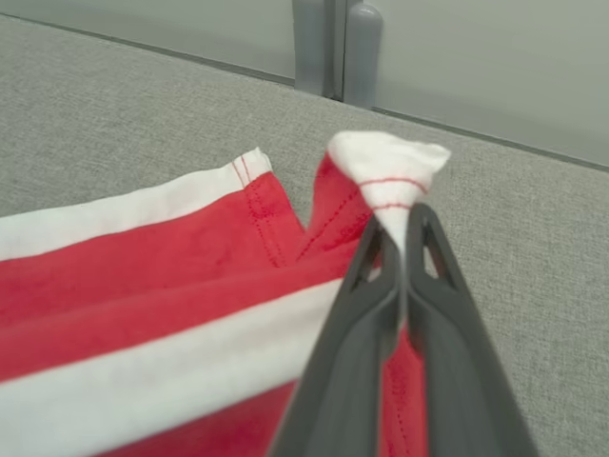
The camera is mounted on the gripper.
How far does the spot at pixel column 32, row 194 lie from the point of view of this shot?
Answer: 228 mm
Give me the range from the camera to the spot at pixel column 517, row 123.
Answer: 552 mm
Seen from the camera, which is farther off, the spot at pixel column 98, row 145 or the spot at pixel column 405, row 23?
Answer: The spot at pixel column 405, row 23
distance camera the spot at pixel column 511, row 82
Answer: 503 mm
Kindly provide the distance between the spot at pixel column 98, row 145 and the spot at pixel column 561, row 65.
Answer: 455 mm
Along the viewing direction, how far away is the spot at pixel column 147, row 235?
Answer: 220 mm
